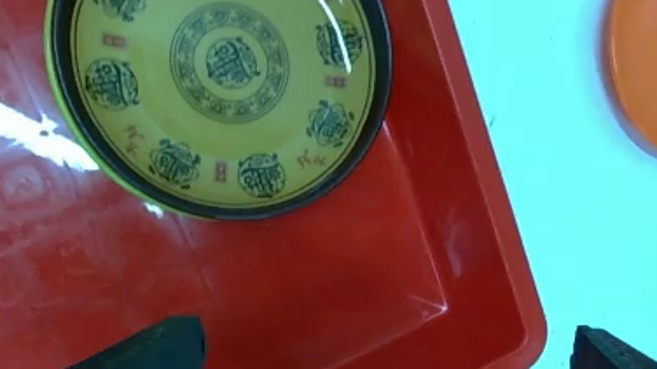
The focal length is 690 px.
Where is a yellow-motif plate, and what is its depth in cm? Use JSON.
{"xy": [219, 39], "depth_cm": 31.3}
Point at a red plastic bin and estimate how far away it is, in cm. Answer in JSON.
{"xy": [366, 310], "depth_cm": 38.5}
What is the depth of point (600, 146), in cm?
44.1
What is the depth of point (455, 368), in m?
0.343
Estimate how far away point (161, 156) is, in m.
0.307
